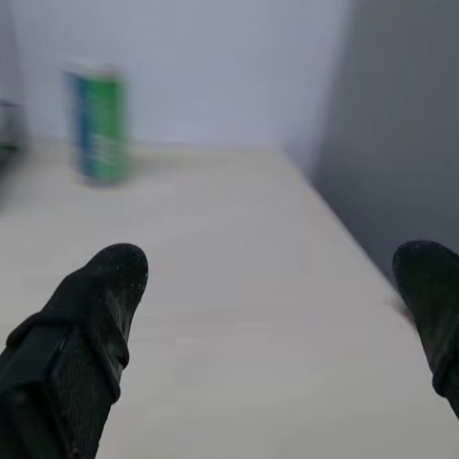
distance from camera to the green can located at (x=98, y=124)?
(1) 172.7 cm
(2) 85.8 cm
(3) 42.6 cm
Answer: 3
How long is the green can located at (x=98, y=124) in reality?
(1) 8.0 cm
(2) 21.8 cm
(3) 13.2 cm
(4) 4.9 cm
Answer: 3
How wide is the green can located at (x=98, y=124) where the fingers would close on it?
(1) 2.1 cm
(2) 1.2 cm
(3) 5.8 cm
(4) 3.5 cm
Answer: 3
